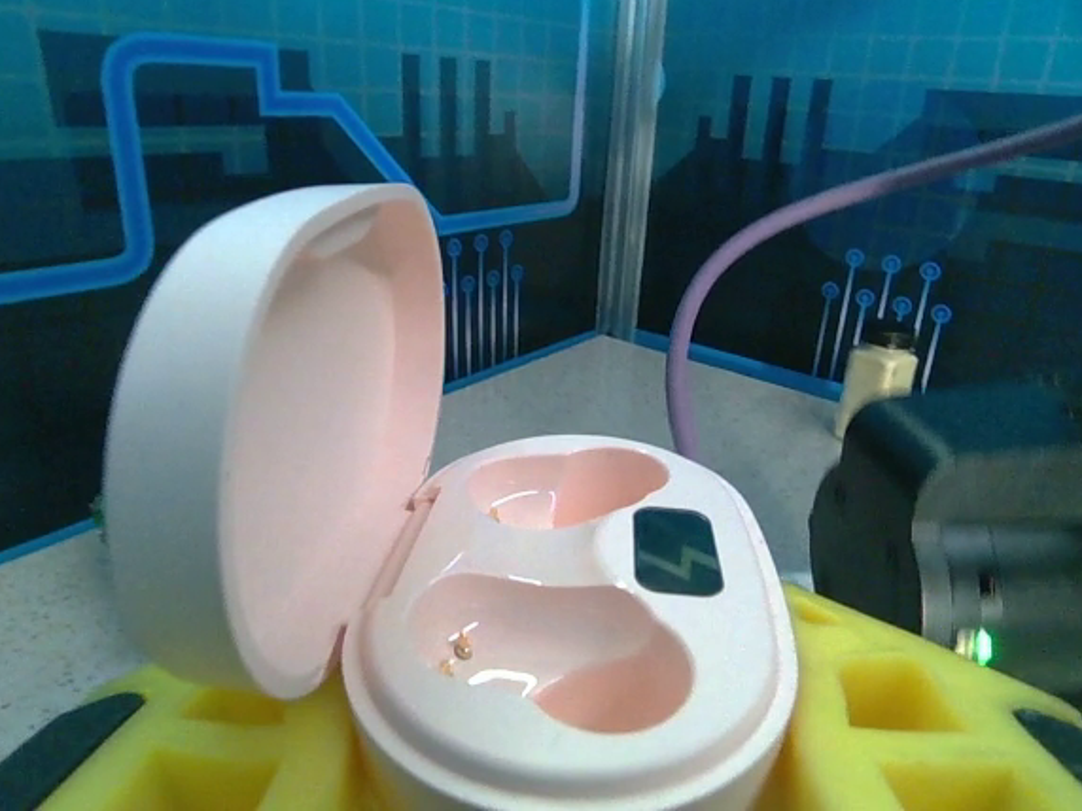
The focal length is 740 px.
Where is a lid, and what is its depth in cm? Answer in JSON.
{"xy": [280, 390], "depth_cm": 6.7}
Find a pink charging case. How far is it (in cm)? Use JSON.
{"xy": [553, 622], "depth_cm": 6.7}
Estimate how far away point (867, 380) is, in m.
0.60
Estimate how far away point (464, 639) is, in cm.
6.6
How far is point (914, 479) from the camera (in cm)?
15.7
